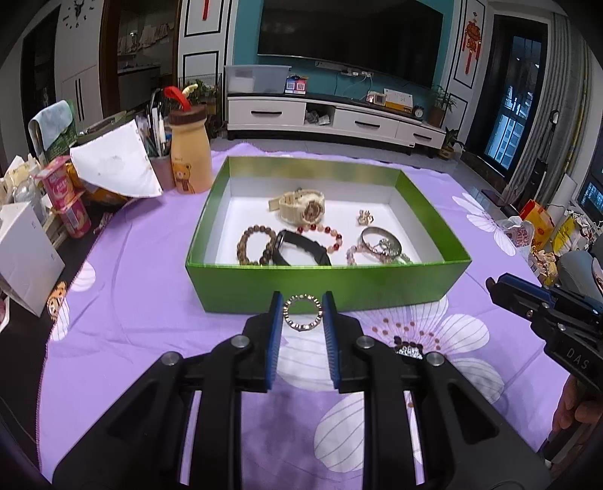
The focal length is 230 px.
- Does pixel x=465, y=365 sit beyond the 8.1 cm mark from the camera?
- yes
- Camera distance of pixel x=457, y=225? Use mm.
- 382 mm
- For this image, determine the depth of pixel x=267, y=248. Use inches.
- 10.7 in
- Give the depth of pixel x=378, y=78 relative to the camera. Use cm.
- 168.7 cm
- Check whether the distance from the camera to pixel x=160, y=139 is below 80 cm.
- yes
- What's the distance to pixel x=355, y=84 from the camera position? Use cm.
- 173.5 cm
